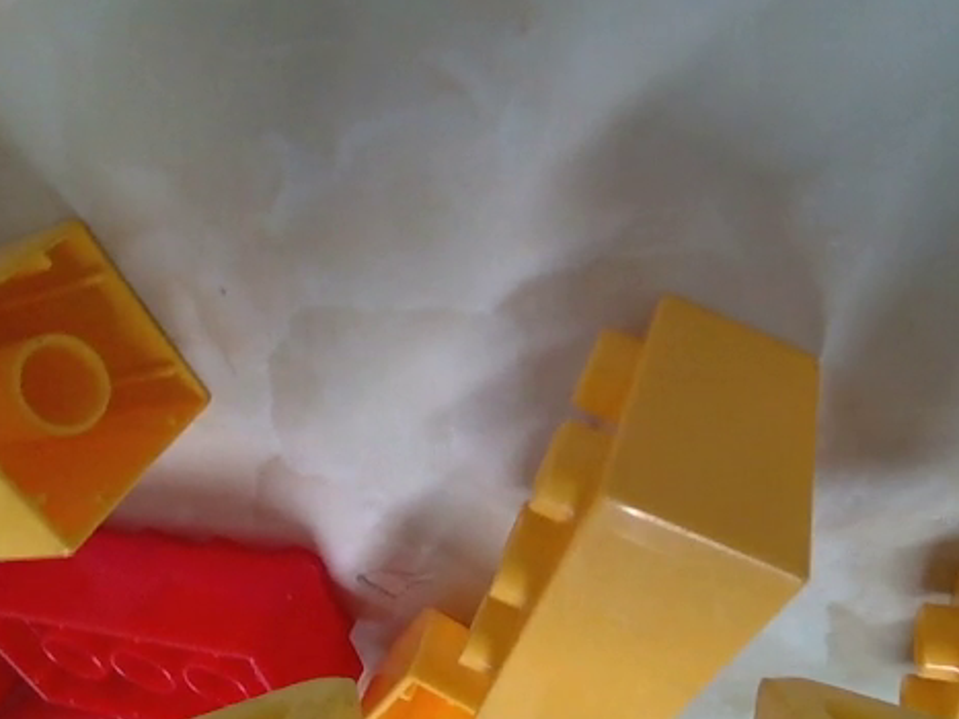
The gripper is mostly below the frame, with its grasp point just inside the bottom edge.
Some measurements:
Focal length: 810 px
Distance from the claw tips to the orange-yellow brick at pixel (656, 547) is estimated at 1.4 in.
